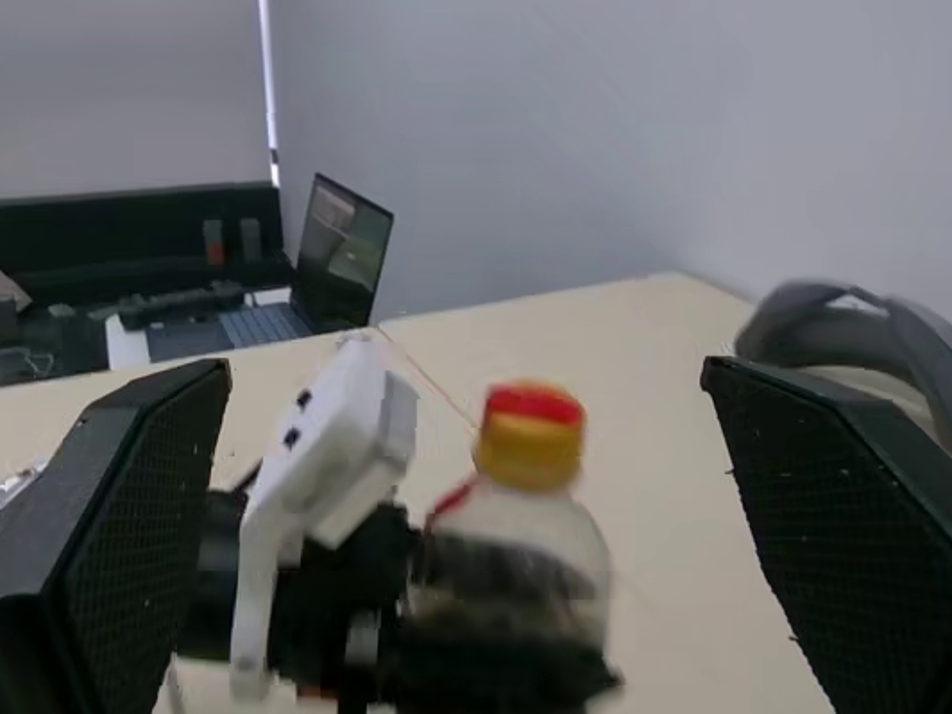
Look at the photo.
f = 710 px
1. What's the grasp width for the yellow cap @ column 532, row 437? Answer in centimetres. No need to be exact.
3 cm.
